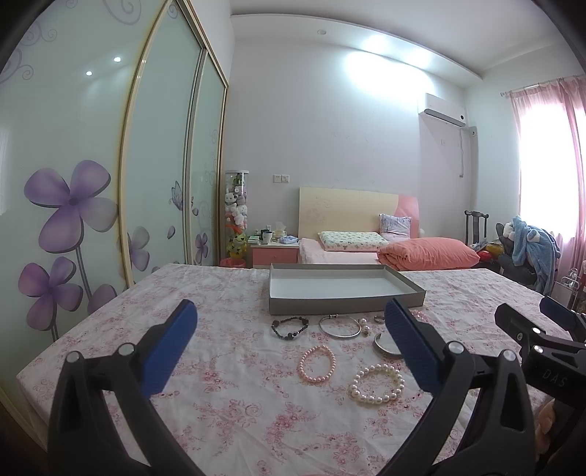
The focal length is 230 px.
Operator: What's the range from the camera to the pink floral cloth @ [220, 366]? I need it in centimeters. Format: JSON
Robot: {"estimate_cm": 23.8}
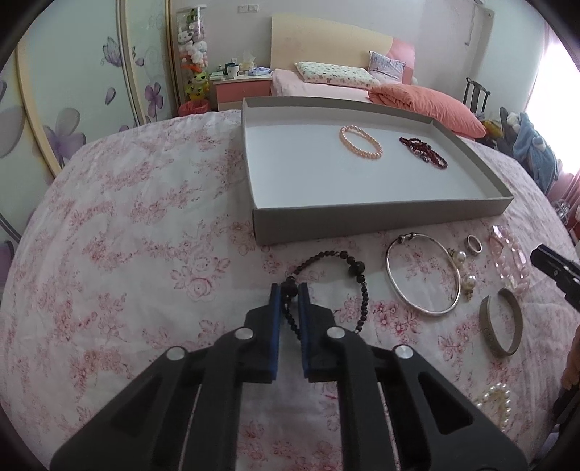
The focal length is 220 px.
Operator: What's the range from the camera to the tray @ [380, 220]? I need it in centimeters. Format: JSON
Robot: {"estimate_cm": 14.7}
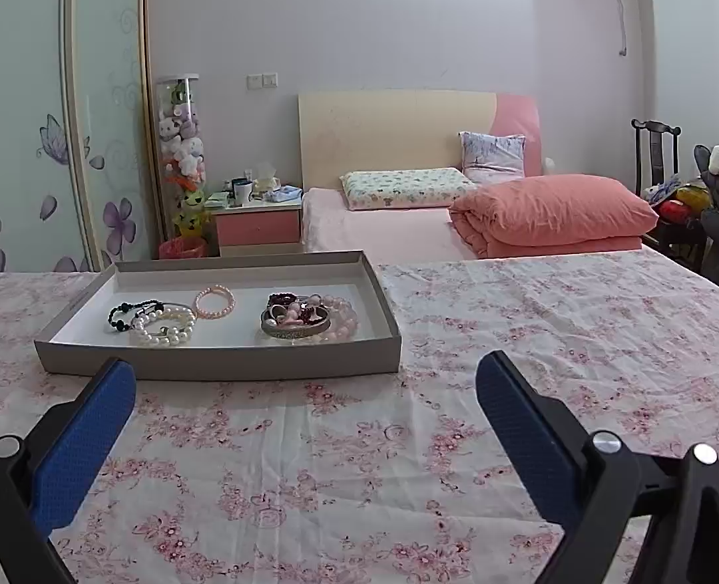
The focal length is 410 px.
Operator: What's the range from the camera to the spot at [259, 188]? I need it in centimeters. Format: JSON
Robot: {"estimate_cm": 209.1}
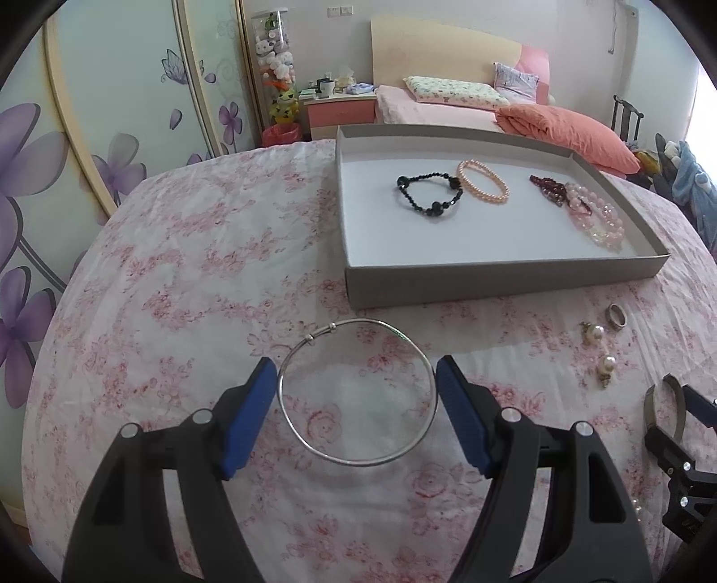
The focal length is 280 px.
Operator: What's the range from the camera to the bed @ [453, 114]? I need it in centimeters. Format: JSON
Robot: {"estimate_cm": 118.0}
